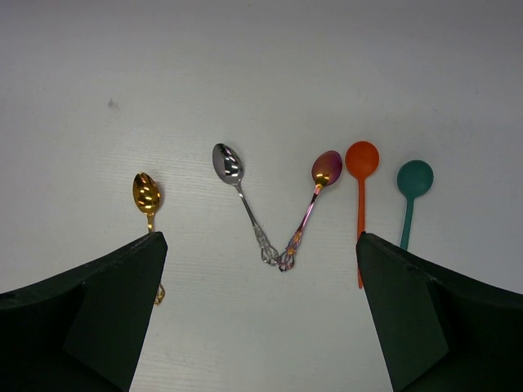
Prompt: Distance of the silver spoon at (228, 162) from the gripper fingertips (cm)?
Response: The silver spoon at (228, 162) is 25.7 centimeters away.

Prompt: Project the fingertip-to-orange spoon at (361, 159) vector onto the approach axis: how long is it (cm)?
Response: 20.6 centimeters ahead.

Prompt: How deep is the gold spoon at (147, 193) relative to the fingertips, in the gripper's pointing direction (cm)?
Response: Approx. 17.9 centimeters.

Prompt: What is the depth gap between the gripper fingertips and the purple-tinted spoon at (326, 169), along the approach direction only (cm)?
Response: About 19.7 centimeters, forward only.

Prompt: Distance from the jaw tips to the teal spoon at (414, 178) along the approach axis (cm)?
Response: 18.2 centimeters more.

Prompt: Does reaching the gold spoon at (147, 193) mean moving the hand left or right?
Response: Going by the photo, left.

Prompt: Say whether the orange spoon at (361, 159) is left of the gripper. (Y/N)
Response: N

